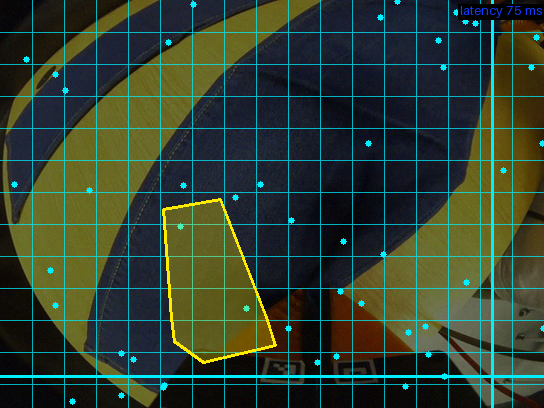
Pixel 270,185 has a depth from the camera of 156 mm.
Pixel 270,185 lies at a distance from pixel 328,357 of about 115 mm.
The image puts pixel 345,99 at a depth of 159 mm.
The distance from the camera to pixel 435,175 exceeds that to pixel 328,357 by 64 mm.
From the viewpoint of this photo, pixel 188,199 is 162 mm away.
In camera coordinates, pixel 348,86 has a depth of 160 mm.
